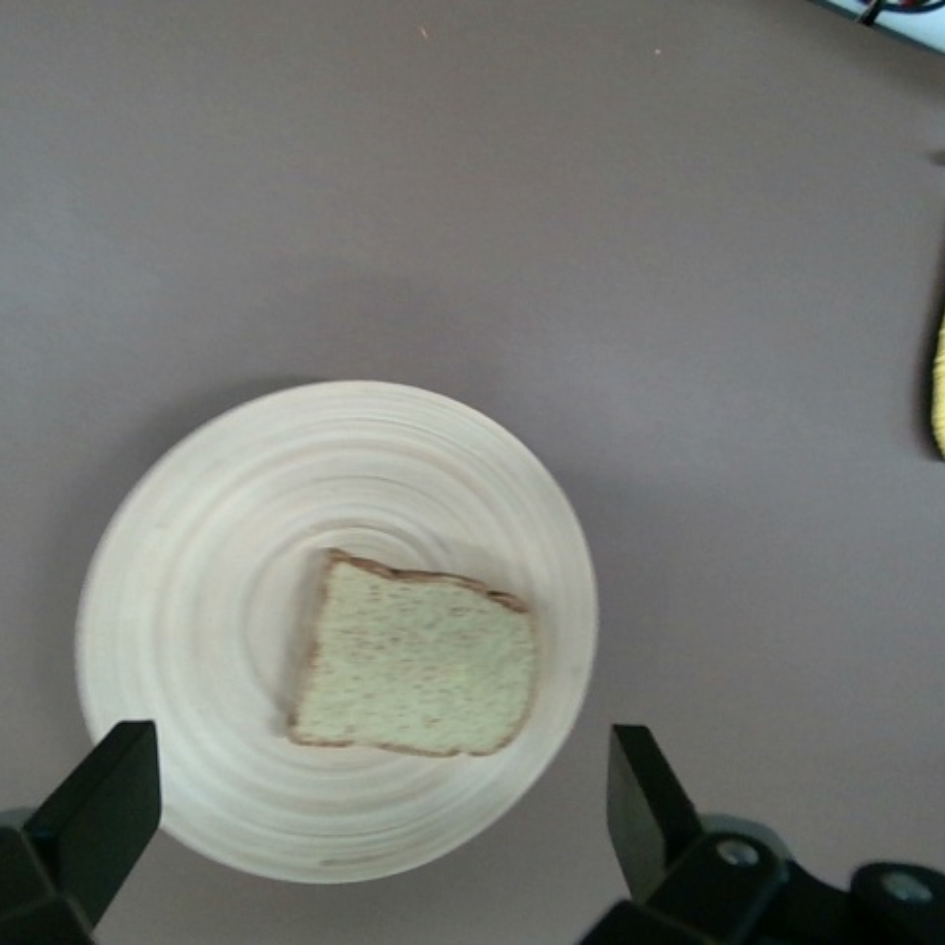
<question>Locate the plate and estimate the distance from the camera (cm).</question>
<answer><209, 589>, 44.6 centimeters</answer>
